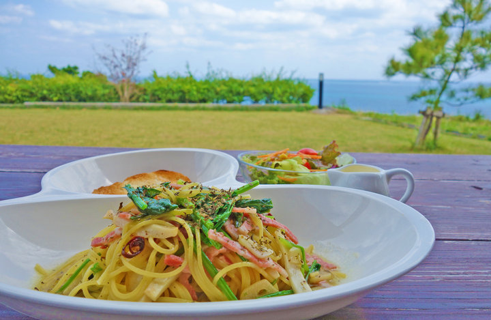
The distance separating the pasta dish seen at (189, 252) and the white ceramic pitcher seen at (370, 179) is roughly 19.0 cm.
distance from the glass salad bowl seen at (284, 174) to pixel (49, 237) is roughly 22.1 cm
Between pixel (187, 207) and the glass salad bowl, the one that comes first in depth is pixel (187, 207).
